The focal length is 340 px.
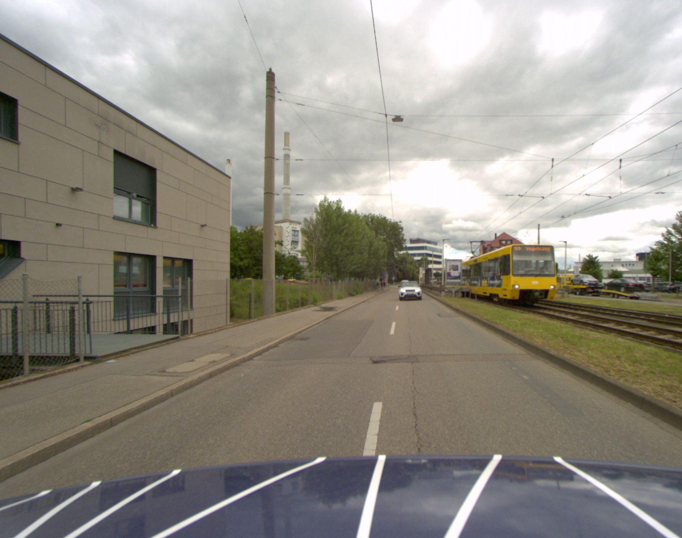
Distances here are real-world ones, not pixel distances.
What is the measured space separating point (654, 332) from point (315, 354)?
10204 mm

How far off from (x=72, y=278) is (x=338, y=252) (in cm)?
2373

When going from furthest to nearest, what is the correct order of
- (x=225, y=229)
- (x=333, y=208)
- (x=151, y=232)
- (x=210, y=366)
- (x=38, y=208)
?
(x=333, y=208) → (x=225, y=229) → (x=151, y=232) → (x=38, y=208) → (x=210, y=366)

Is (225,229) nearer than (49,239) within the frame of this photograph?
No

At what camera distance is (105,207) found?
12209mm

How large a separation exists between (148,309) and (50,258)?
4.27m

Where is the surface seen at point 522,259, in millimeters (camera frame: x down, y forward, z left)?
(-514, 18092, -10244)

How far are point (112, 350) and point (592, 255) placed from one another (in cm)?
5723

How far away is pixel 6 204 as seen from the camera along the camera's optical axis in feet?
31.1

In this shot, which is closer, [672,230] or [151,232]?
[151,232]

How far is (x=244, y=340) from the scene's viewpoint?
10296 mm

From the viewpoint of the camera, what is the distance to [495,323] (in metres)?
11.9

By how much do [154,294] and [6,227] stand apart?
17.6ft

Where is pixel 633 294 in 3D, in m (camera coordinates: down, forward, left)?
(2.48, 30.70, -29.29)

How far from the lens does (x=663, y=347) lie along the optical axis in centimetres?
714

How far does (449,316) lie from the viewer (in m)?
16.2

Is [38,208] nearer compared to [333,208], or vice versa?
[38,208]

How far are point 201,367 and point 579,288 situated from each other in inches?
1726

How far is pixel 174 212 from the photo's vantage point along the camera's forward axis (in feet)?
51.0

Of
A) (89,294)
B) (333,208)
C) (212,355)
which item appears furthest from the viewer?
(333,208)

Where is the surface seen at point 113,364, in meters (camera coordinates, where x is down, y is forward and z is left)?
(1.88, 7.20, 4.35)

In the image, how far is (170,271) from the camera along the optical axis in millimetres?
15670

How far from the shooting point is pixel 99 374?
6686 millimetres
